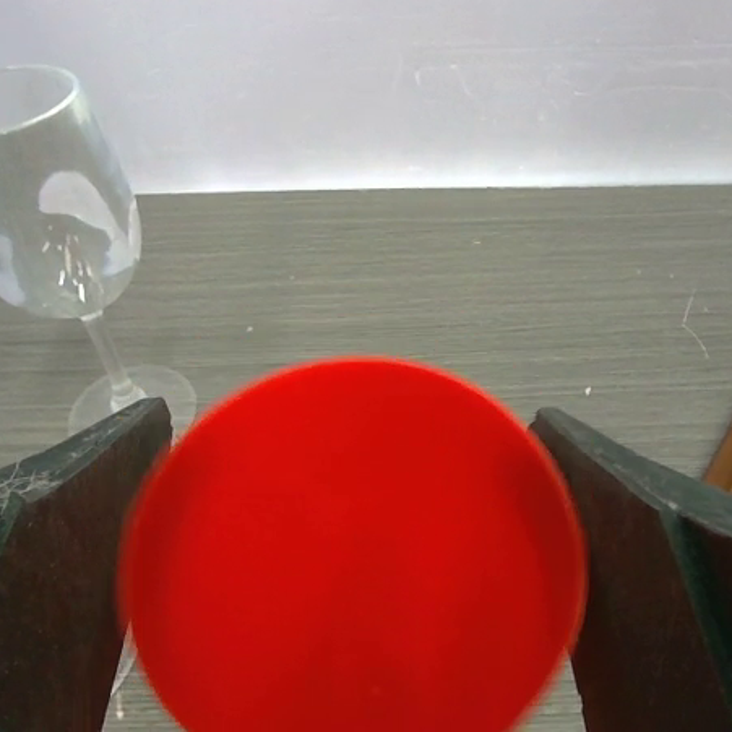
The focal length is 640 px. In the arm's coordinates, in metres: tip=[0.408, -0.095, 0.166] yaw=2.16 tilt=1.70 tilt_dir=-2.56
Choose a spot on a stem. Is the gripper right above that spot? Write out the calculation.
Stem: pixel (109, 366)
Where the gripper would land: (351, 663)
Offset right in the picture: about -0.127 m
Offset up in the picture: about 0.137 m
Picture right, in the arm's axes = (cos(yaw), sin(yaw)) = (cos(2.16), sin(2.16)) = (-0.556, 0.831)
Picture up, in the arm's axes = (-sin(yaw), cos(yaw)) = (-0.831, -0.556)
Move = offset right * picture right + offset up * picture up = -0.127 * (-0.556, 0.831) + 0.137 * (-0.831, -0.556) = (-0.043, -0.182) m
Target = tip + move = (0.408, -0.095) + (-0.043, -0.182) = (0.365, -0.277) m
Length of the move = sqrt((-0.043)^2 + (-0.182)^2) = 0.187 m
Lined up (within 0.02 m)? 0.187 >= 0.02, so no
